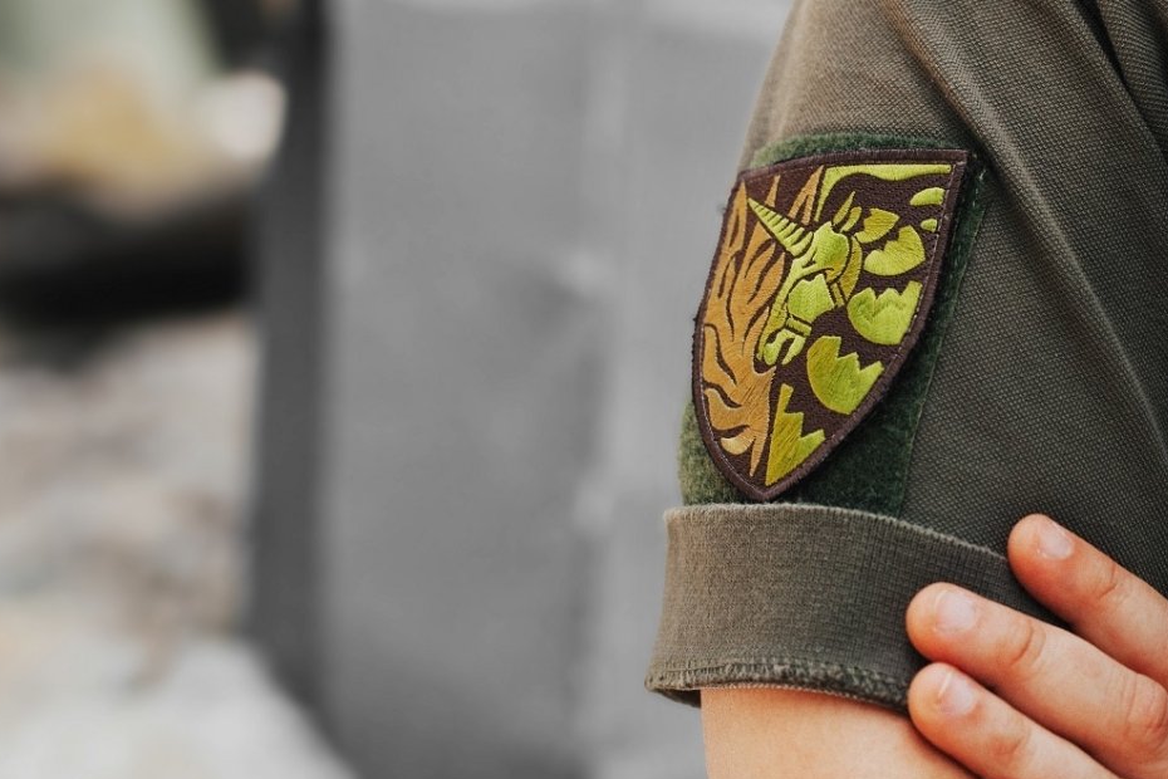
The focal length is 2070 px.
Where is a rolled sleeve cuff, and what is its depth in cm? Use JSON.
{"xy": [805, 598], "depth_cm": 51.5}
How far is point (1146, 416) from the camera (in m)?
0.53
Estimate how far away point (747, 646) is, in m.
0.52
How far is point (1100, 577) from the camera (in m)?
0.53
